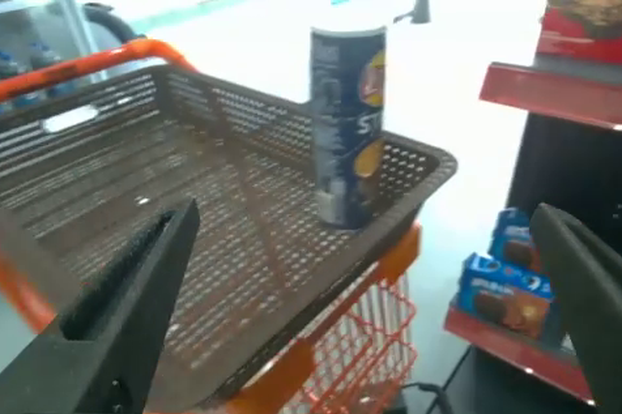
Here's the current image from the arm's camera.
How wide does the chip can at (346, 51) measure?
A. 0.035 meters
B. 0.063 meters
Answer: B.
